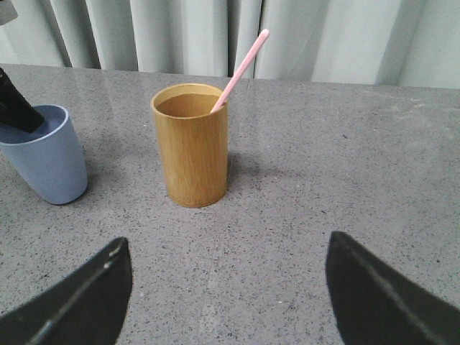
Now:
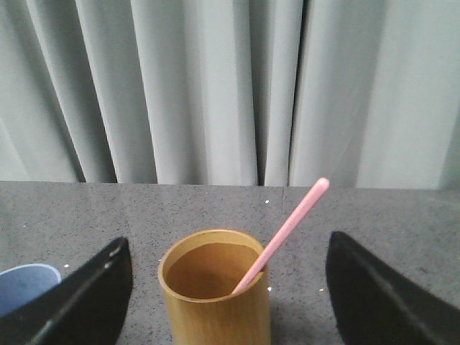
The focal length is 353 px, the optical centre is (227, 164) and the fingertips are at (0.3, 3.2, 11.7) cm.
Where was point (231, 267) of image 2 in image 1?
[202, 113]
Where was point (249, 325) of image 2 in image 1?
[212, 142]
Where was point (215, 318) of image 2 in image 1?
[190, 131]
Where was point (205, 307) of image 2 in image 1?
[183, 122]
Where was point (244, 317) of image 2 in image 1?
[209, 134]
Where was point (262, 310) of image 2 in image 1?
[222, 134]
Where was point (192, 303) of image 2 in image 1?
[175, 119]
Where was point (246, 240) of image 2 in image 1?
[214, 91]
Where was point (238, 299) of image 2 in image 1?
[206, 119]
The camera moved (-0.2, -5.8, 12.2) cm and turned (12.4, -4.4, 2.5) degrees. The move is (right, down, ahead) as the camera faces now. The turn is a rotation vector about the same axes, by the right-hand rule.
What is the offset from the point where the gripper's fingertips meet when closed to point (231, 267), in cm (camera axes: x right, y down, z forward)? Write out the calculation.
Same point in image 1: (202, 113)
Lens distortion: small
With the camera's turn undone = (202, 113) rotated by (-12.4, 4.4, -2.5) degrees = (229, 190)
Parallax in y = 190 − 267 = -77 px
Pixels from centre = 190 − 164 = 26 px
Depth = (focal length × move down − pixels from centre × move ahead) ÷ parallax = (353 × (-5.8) − 26 × 12.2) ÷ (-77) = (-2047.4 − 317.2) ÷ (-77) = -2364.6 ÷ (-77) = 30.7 cm
Right of the camera = (x − centre x) × depth ÷ focal length = (231 − 227) × 30.7 ÷ 353 = 0.3 cm
Down from the camera = (y − centre y) × depth ÷ focal length = (267 − 164) × 30.7 ÷ 353 = 9.0 cm
Offset = (right, down, depth) − fingertips = (0.3, 9.0, 30.7) − (0.3, 3.2, 11.7) = (0.0, 5.8, 19.0) cm
Between the fingers? no
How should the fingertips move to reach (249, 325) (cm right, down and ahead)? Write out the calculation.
Same point in image 1: (212, 142)
Lens distortion: small
With the camera's turn undone = (212, 142) rotated by (-12.4, 4.4, -2.5) degrees = (240, 219)
Parallax in y = 219 − 325 = -106 px
Pixels from centre = 219 − 164 = 55 px
Depth = (focal length × move down − pixels from centre × move ahead) ÷ parallax = (353 × (-5.8) − 55 × 12.2) ÷ (-106) = (-2047.4 − 671) ÷ (-106) = -2718.4 ÷ (-106) = 25.6 cm
Right of the camera = (x − centre x) × depth ÷ focal length = (249 − 227) × 25.6 ÷ 353 = 1.6 cm
Down from the camera = (y − centre y) × depth ÷ focal length = (325 − 164) × 25.6 ÷ 353 = 11.7 cm
Offset = (right, down, depth) − fingertips = (1.6, 11.7, 25.6) − (0.3, 3.2, 11.7) = (1.3, 8.5, 13.9) cm
Between the fingers? no
